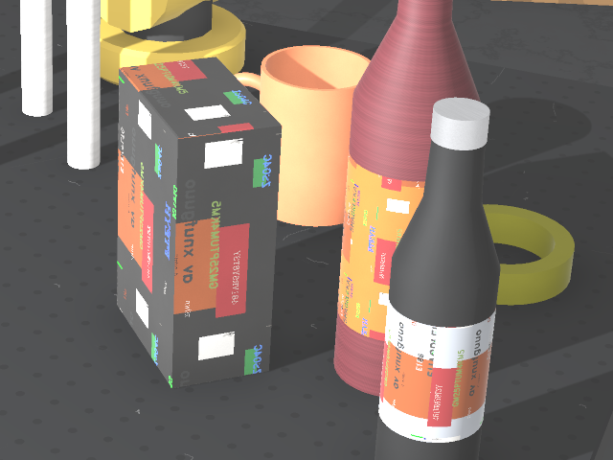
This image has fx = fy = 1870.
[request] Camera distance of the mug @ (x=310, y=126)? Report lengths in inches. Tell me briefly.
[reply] 52.0 inches or so.
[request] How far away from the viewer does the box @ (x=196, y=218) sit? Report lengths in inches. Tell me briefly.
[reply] About 43.5 inches from the camera.
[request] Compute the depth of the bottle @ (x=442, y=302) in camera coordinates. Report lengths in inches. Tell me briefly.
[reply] Approximately 39.6 inches.
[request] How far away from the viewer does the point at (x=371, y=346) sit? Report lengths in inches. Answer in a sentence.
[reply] Its depth is about 45.2 inches.
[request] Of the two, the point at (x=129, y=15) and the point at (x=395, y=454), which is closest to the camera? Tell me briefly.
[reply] Closer: the point at (x=395, y=454)
